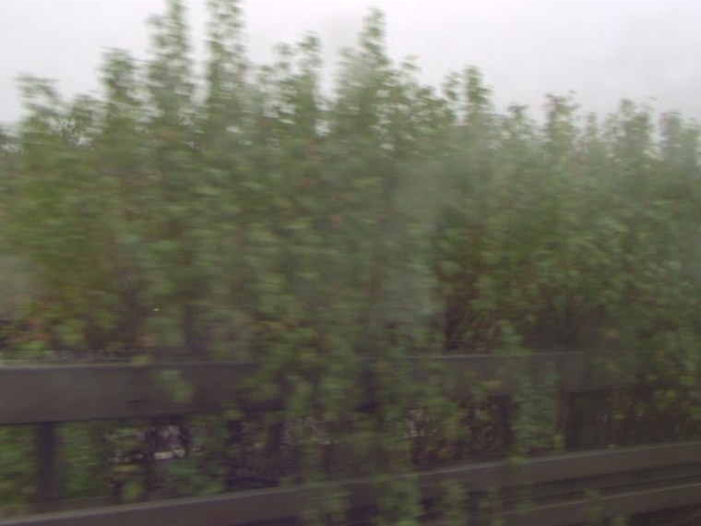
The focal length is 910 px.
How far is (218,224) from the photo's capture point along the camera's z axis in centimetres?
285

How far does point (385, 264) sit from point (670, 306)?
1.75 metres

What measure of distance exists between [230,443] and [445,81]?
5.52ft

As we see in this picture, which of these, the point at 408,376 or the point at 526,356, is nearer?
the point at 408,376

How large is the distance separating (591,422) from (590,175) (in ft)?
3.80

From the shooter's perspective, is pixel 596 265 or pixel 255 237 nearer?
pixel 255 237

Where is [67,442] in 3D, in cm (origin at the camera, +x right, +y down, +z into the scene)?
(-120, 73, 372)

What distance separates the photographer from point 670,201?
4486 mm

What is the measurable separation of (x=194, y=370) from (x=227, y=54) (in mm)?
1067

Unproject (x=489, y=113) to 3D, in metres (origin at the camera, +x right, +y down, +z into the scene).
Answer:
(0.57, -0.61, 3.98)

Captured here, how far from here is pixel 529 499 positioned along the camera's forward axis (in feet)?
12.9

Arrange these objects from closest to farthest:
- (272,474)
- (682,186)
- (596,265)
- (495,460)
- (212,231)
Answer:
(212,231), (272,474), (495,460), (596,265), (682,186)

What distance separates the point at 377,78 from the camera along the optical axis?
11.1ft

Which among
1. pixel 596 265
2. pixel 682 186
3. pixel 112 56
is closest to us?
pixel 112 56

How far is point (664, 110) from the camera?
4.65m

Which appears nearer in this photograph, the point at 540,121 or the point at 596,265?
the point at 596,265

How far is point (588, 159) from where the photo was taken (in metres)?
4.61

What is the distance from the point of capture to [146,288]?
127 inches

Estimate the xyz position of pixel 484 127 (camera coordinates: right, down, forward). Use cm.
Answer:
(53, -52, 376)

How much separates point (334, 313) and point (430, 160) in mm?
693

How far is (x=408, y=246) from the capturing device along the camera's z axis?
326 cm

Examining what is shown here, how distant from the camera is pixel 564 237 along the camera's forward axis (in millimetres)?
4221

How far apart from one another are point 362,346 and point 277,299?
1.74ft
